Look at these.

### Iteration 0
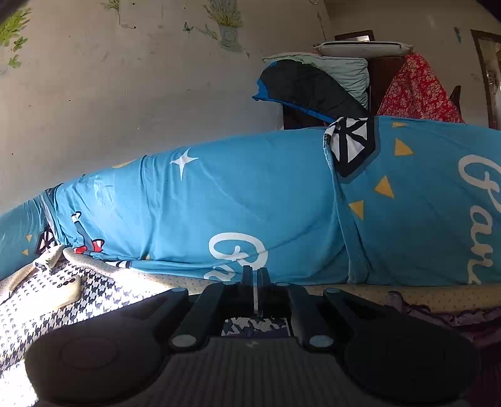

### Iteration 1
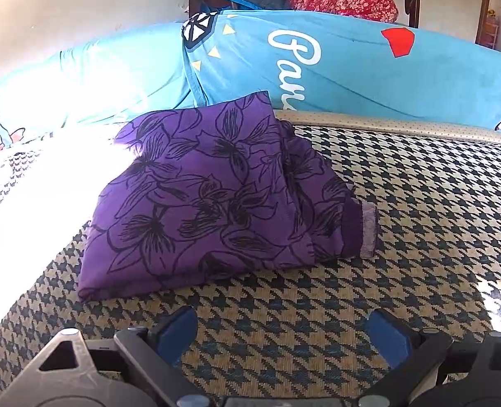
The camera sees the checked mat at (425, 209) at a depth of 30.7 cm.
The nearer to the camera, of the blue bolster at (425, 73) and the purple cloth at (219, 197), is the purple cloth.
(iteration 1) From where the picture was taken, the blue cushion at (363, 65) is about 43.0 cm away.
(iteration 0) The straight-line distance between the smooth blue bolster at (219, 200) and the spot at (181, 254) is 9.6 cm.
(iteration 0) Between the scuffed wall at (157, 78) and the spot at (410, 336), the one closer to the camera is the spot at (410, 336).
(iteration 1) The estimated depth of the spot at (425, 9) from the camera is 257.4 cm.
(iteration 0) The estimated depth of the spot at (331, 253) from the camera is 21.9 cm.
